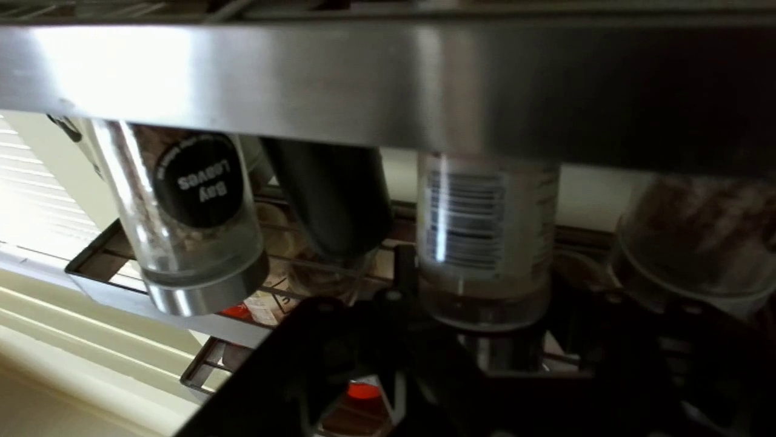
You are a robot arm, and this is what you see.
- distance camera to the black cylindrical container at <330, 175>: 14.8cm.
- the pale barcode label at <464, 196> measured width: 2.2cm.
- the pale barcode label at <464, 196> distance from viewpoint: 11.6cm.
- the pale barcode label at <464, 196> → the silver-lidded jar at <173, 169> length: 8.4cm.
